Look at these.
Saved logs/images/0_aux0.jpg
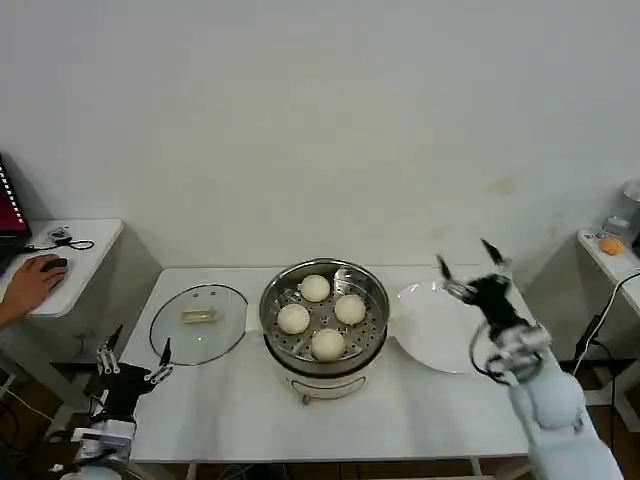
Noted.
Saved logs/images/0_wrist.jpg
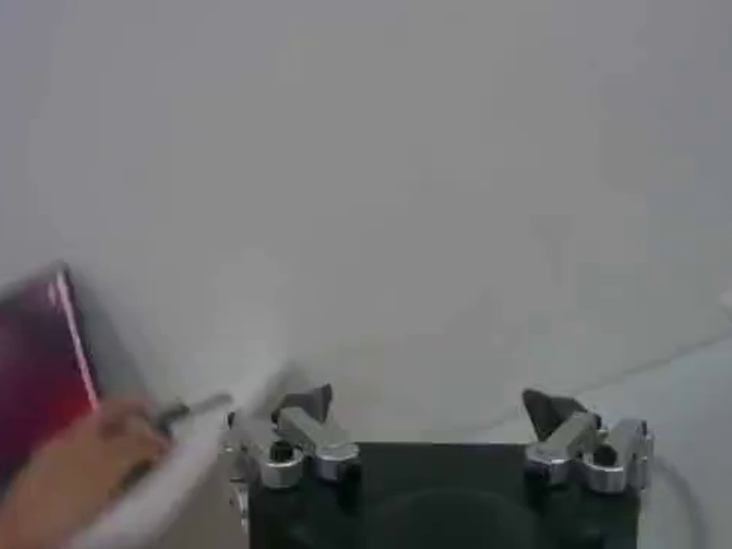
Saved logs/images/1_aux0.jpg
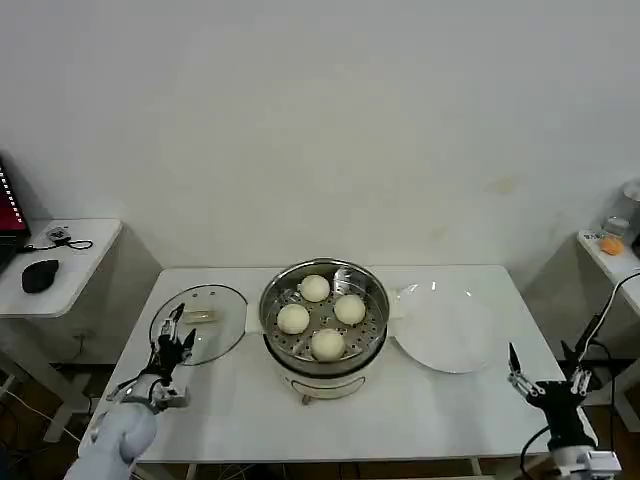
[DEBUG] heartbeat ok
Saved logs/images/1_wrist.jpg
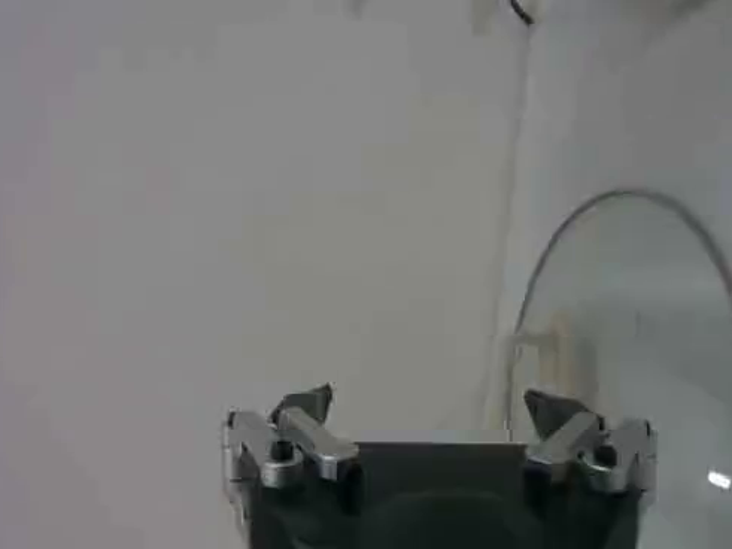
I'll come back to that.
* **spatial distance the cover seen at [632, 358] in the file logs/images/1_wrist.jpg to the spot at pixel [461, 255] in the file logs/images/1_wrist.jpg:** 11.2 inches
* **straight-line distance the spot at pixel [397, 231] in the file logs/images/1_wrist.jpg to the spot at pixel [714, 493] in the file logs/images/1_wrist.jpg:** 15.3 inches
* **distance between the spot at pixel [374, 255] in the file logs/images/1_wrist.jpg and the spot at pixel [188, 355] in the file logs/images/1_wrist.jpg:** 9.0 inches
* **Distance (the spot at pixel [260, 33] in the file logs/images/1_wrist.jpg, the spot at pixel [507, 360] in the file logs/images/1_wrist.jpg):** 17.2 inches
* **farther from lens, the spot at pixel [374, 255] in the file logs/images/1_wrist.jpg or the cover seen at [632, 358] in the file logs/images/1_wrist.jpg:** the spot at pixel [374, 255] in the file logs/images/1_wrist.jpg
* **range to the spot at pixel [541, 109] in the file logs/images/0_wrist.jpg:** 23.6 inches
